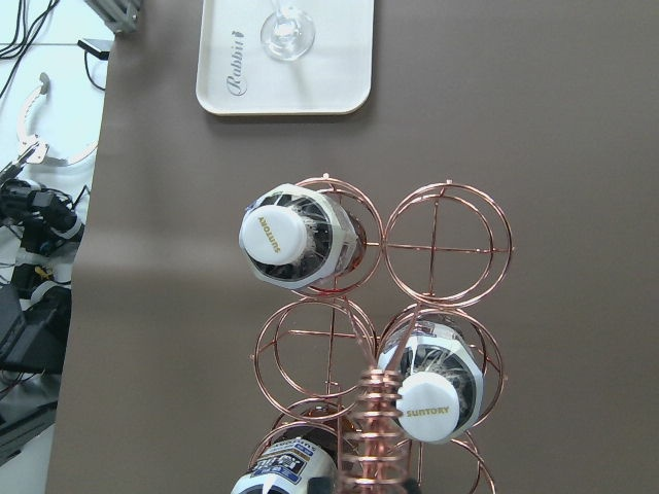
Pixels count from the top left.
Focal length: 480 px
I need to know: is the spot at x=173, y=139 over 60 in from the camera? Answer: no
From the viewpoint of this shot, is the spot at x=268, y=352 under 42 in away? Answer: yes
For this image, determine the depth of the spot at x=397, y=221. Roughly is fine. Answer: about 22 in
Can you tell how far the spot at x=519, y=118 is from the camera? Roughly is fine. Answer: about 22 in
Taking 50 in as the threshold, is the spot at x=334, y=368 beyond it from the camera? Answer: no
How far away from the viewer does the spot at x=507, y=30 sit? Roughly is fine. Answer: about 23 in
